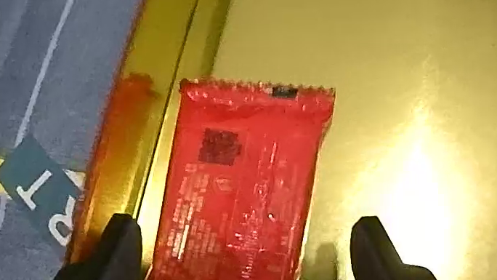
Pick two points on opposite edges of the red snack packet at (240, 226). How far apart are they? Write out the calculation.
Actual size ~ 5.2 cm
Endpoints: (161, 207), (303, 242)
Size in pixels = sqrt((303 - 161)**2 + (242 - 207)**2) = 146 px
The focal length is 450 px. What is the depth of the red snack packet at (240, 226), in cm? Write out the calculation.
Distance = focal length * actual size / size in pixels = 450 * 5.2 / 146 = 16.0 cm
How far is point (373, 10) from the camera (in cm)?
19.4
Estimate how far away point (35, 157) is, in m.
0.185
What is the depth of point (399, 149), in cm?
16.6
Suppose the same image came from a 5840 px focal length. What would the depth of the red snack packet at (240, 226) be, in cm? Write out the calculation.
Distance = focal length * actual size / size in pixels = 5840 * 5.2 / 146 = 208.0 cm
